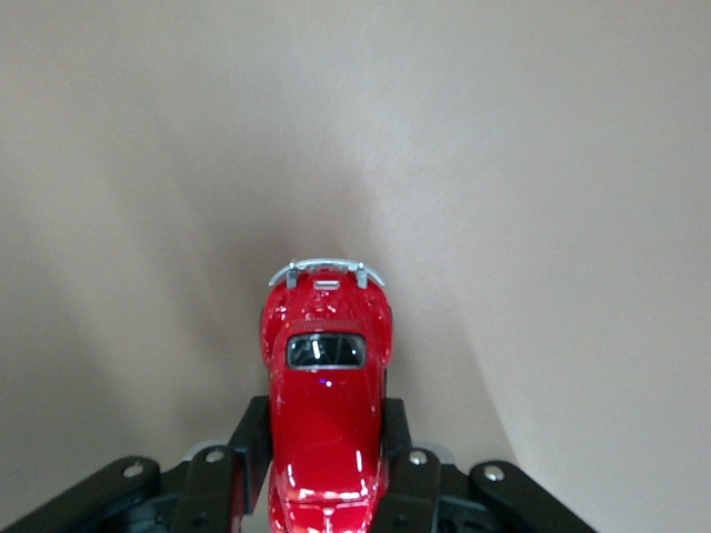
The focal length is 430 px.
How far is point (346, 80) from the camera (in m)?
0.22
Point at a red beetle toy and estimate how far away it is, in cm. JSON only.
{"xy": [327, 317], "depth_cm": 14.2}
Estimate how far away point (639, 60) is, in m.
0.22
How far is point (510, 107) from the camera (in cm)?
22.4
